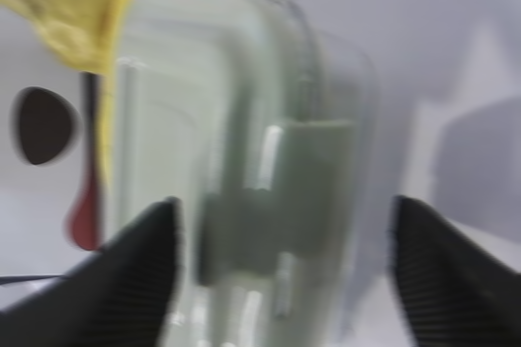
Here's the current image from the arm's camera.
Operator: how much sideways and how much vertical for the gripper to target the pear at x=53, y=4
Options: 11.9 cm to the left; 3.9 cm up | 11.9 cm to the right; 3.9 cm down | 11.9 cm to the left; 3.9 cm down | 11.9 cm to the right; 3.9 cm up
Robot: 11.9 cm to the left; 3.9 cm up
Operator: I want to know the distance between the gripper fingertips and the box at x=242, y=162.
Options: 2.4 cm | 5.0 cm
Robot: 2.4 cm
